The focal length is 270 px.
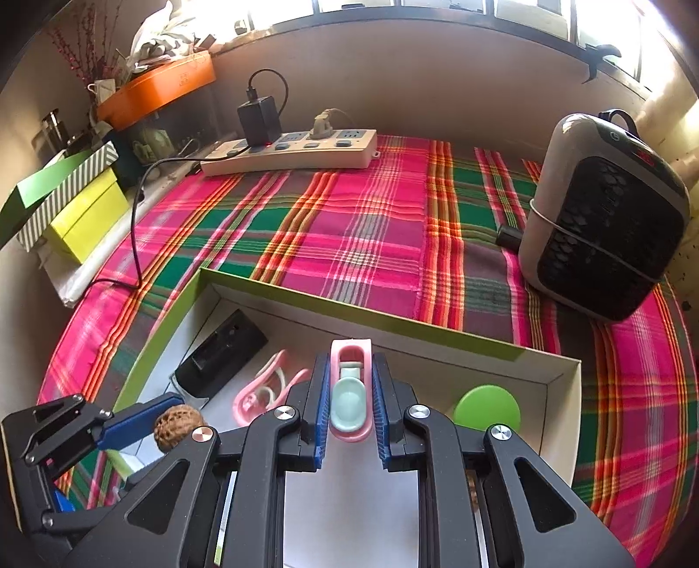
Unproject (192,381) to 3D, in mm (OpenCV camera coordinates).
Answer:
(-90, 51, 131)

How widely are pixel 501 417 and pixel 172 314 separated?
19.3 cm

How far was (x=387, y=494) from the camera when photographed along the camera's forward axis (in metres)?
0.106

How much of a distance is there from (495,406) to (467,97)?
420mm

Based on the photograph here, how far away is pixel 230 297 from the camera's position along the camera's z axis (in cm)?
17.9

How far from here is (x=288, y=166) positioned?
12.01 inches

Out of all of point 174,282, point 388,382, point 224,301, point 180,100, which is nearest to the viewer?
point 388,382

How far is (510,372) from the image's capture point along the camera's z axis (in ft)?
0.415

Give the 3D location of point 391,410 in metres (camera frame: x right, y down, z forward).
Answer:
(0.014, 0.038, 0.080)

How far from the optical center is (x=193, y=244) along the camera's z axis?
0.785ft

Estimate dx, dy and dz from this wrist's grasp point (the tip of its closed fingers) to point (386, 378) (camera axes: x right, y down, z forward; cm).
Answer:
(1.4, -0.4, -3.0)

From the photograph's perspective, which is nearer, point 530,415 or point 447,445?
point 447,445

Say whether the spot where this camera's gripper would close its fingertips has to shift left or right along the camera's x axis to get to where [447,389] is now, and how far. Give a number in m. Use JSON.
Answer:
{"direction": "right", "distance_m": 0.054}

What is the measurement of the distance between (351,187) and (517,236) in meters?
0.169

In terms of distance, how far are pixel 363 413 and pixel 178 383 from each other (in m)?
0.110

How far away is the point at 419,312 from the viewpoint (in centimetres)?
16.8

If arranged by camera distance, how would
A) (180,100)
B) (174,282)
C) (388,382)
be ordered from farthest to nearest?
(180,100), (174,282), (388,382)

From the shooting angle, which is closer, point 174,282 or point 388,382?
point 388,382

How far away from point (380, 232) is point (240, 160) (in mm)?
235

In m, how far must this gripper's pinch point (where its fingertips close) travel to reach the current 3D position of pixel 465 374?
0.067

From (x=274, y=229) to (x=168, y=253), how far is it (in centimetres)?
12.4

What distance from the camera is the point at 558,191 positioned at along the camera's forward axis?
0.357 ft

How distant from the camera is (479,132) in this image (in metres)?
0.335

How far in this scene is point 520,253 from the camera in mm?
164

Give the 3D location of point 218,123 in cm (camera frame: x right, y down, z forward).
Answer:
(-28.1, -36.9, 45.1)

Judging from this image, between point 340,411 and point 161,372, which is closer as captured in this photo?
point 340,411

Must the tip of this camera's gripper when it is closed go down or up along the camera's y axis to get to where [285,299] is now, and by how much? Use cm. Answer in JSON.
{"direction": "up", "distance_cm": 3.3}
